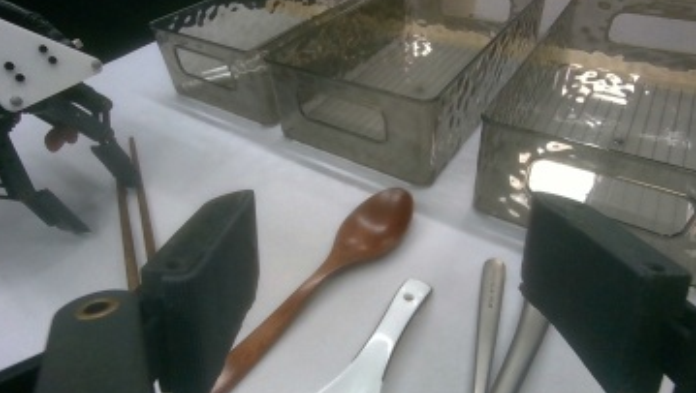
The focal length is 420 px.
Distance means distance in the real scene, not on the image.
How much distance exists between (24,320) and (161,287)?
275 mm

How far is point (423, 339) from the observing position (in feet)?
0.77

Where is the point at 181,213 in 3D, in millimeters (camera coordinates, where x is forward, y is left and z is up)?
(326, 128, -13)

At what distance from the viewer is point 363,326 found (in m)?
0.24

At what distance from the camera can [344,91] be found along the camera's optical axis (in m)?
0.30

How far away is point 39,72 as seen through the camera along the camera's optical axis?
25.1 cm

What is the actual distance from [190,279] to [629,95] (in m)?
0.45

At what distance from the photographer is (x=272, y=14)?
1.787 feet

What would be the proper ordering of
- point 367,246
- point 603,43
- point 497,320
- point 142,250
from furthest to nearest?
point 603,43, point 142,250, point 367,246, point 497,320

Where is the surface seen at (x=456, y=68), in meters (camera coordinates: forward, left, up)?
(0.455, -0.119, 0.140)

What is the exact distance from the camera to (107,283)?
0.28 meters

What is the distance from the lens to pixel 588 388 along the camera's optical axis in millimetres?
206

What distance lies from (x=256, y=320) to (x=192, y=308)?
7.71 inches

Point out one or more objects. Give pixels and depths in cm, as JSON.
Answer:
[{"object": "brown wooden spoon", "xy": [359, 237], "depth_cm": 27.1}, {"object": "white ceramic spoon", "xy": [369, 362], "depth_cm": 21.3}]

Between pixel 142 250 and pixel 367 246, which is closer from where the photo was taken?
pixel 367 246

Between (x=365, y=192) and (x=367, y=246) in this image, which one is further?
(x=365, y=192)

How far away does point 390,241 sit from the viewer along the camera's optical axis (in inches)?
10.68

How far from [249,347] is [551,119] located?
1.027 feet
